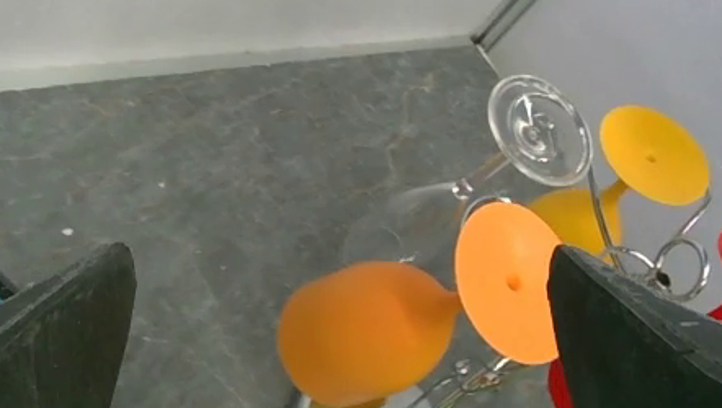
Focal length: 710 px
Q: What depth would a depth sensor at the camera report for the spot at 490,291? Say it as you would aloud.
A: Thirty-two centimetres
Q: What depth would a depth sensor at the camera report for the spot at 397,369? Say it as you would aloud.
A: Thirty-eight centimetres
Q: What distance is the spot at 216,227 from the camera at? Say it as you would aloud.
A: Sixty-six centimetres
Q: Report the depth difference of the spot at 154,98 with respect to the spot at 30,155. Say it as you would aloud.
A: Nine centimetres
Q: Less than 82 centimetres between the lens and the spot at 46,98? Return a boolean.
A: True
